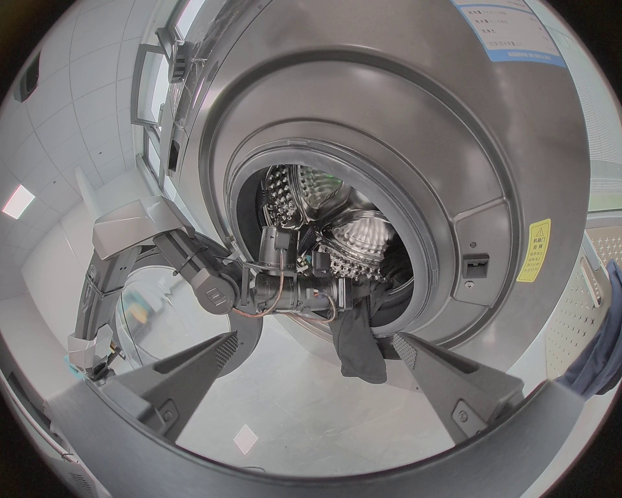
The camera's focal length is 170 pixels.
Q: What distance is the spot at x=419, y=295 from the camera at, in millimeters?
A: 149 mm
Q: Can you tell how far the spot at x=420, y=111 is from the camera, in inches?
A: 2.7 in
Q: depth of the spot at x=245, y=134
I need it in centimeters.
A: 14.9 cm
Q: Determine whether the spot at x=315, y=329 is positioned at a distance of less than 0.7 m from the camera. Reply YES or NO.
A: YES
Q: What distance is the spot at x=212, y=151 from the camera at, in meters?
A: 0.190 m
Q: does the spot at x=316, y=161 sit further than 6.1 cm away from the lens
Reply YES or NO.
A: YES
